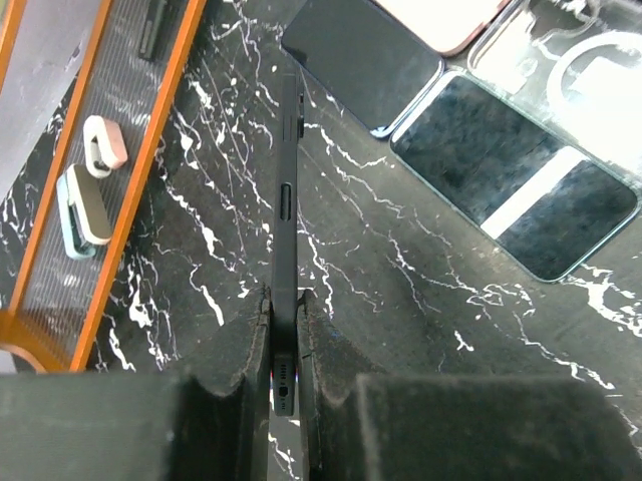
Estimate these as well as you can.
[INFO] width (the phone @ (528, 187)) (cm): 7.0
[INFO] est. length of the phone @ (528, 187) (cm): 14.5
[INFO] distance the phone @ (528, 187) to the case @ (607, 70) (cm): 8.0
[INFO] the case @ (607, 70) depth from viewpoint (cm): 25.2
